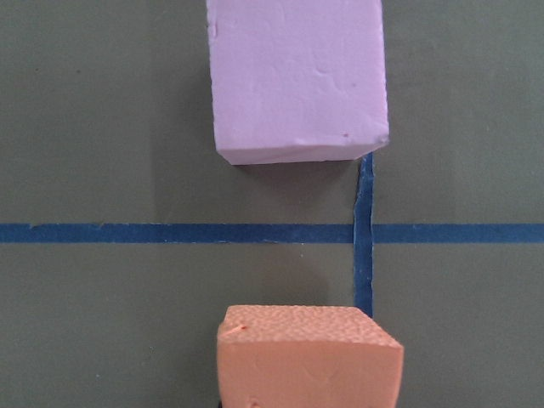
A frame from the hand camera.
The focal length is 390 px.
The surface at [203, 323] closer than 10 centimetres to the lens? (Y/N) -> N
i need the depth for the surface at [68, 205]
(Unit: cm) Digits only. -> 19.7
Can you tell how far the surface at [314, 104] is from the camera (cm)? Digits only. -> 13.7
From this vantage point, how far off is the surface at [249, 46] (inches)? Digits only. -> 5.4
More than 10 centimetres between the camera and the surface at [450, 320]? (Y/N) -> Y
